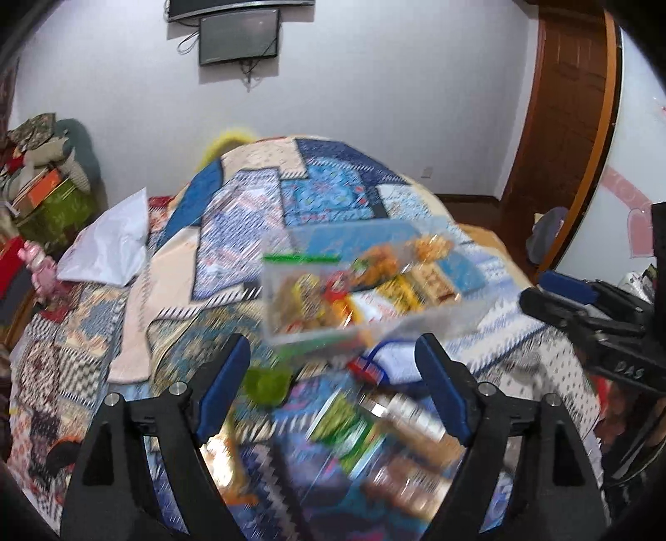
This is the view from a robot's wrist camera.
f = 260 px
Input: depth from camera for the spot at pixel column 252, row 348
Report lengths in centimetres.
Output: 27.1 centimetres.
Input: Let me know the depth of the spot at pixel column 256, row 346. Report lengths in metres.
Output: 0.273 metres.
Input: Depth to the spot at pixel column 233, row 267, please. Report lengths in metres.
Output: 0.390 metres.
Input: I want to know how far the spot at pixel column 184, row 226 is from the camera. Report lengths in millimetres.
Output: 454 millimetres.
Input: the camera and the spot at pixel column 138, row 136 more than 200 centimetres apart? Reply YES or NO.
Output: NO.
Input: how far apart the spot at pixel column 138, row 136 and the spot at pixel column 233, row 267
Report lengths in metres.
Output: 1.301 metres.
